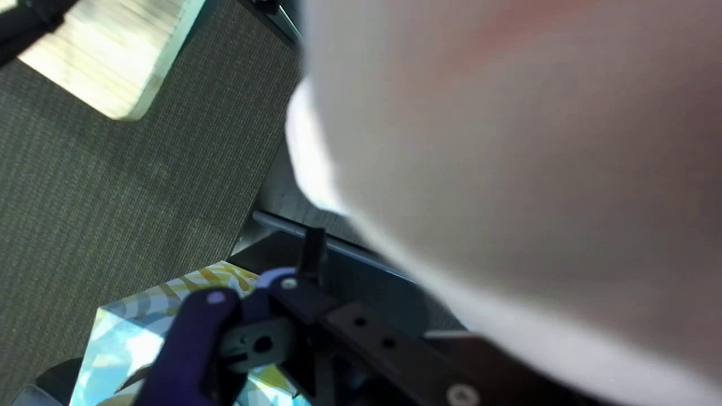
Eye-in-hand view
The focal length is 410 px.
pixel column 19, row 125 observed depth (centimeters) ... 120
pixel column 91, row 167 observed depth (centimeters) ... 118
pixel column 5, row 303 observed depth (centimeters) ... 125
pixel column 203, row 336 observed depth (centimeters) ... 9
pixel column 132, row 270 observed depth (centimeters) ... 118
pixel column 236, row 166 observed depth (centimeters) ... 111
